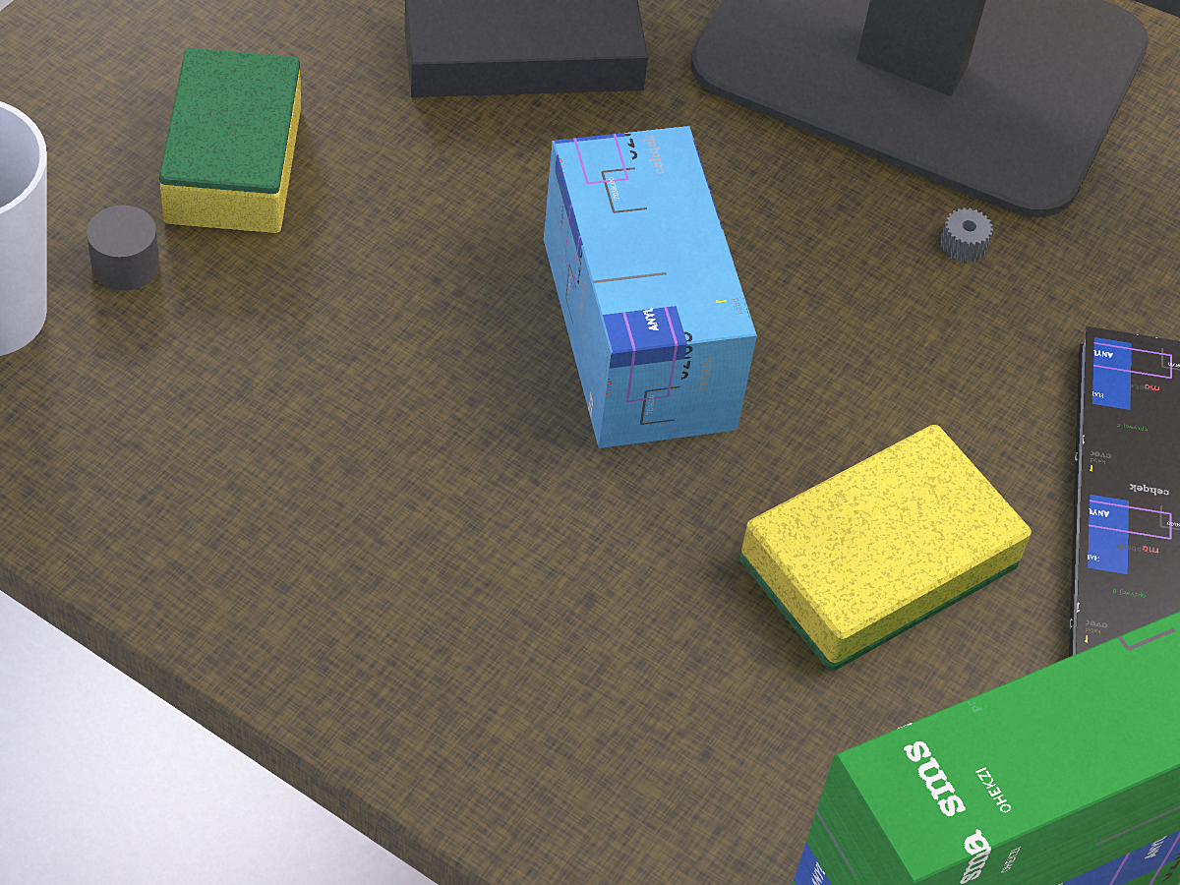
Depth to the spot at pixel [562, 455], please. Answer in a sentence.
It's 1151 mm away.
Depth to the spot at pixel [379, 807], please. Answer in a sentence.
It's 1035 mm away.
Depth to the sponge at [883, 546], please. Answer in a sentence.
It's 1097 mm away.
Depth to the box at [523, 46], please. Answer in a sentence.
It's 1272 mm away.
